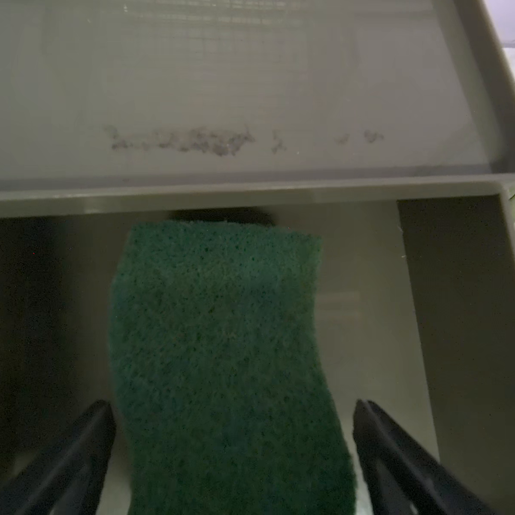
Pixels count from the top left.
Before approaching the green sponge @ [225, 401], how far must I move horizontally and vertically to be lined up? Give it in inches. Answer: left 0.1 inches, up 0.4 inches
